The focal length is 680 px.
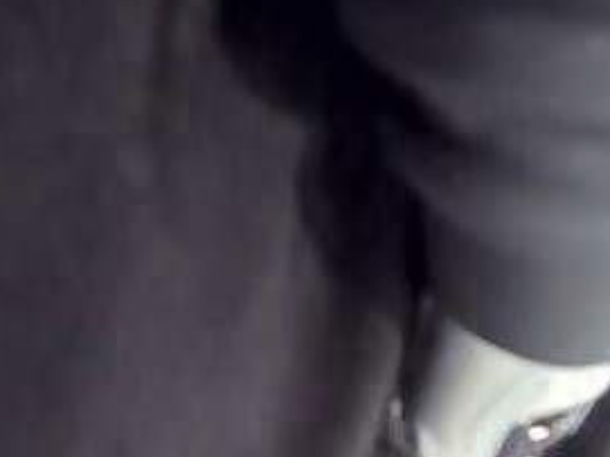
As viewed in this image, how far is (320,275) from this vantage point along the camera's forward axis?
7.2 centimetres

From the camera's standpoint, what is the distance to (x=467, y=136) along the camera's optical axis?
5.8cm

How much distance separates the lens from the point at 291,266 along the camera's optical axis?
0.070 metres

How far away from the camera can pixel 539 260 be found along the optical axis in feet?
0.204

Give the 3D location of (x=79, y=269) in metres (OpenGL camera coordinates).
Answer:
(-0.019, -0.003, -0.055)

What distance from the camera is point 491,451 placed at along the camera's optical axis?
82 mm

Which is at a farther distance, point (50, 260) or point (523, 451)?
point (523, 451)

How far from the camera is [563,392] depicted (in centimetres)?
7.5

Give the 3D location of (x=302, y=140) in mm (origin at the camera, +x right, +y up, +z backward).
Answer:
(0, 9, -69)

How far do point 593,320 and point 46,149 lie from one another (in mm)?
52

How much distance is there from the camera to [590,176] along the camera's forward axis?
0.187 ft

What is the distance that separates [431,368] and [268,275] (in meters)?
0.024

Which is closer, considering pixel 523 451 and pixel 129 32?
pixel 129 32

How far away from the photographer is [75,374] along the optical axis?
56mm

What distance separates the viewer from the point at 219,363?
6.6 cm

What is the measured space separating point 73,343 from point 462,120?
37 millimetres

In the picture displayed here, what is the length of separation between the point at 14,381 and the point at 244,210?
25mm

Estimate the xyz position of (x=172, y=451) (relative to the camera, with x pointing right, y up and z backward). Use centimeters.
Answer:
(-1.3, -2.2, -6.5)

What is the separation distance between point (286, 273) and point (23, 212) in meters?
0.027

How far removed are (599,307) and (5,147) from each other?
0.055 metres
